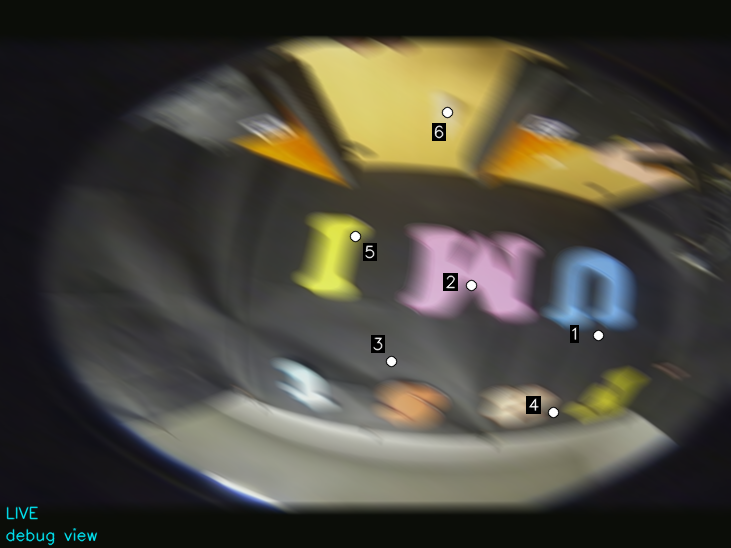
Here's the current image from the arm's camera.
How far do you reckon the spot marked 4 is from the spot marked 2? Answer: Close to 66.5 centimetres.
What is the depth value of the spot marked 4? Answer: Close to 54.1 centimetres.
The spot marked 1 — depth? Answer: It's about 49.9 centimetres away.
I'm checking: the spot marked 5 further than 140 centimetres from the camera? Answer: No
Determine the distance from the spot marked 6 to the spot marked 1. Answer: It's about 88.7 centimetres.
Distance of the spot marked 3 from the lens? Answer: About 75.4 centimetres.
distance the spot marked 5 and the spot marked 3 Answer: Just about 48.8 centimetres.
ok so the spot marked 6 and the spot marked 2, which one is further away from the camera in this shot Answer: The spot marked 2 sits farther back.
